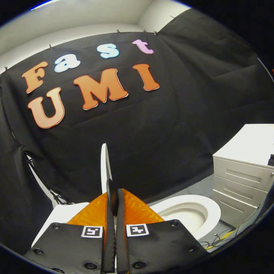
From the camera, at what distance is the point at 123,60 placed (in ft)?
2.961

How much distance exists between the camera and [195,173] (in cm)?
125.9

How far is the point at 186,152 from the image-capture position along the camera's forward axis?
1.180 m

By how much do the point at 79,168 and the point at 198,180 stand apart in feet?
4.193

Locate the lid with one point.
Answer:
[104, 163]

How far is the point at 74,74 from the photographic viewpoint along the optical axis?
0.804m

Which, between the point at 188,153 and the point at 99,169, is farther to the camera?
the point at 188,153

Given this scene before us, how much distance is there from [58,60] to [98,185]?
53.53 inches

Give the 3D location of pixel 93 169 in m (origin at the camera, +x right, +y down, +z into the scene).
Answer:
(-0.356, 0.312, 0.957)

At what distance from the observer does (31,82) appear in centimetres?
68.9

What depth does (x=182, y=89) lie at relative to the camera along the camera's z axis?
110.4 centimetres

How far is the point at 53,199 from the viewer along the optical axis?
87.4 cm

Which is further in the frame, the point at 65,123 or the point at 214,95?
the point at 214,95

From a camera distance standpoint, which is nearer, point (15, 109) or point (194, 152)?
point (15, 109)

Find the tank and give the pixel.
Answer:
[62, 217]

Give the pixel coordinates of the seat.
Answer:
[210, 213]

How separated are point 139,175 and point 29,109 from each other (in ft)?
3.884

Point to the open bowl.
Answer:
(189, 219)

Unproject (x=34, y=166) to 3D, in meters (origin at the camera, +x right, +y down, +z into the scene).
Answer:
(-0.906, 0.302, 0.809)

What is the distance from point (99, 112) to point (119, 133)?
24.8cm

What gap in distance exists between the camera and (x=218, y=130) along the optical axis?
1283 millimetres
